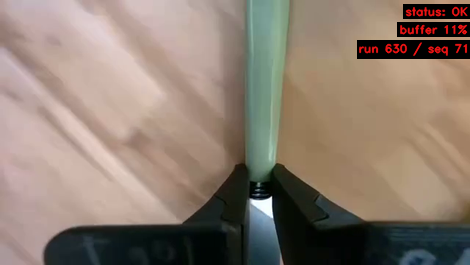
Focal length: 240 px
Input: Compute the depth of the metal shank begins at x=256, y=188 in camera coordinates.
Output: Somewhere near 9.9 centimetres.
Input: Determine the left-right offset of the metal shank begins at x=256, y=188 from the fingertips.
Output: From here, 0.3 centimetres to the left.
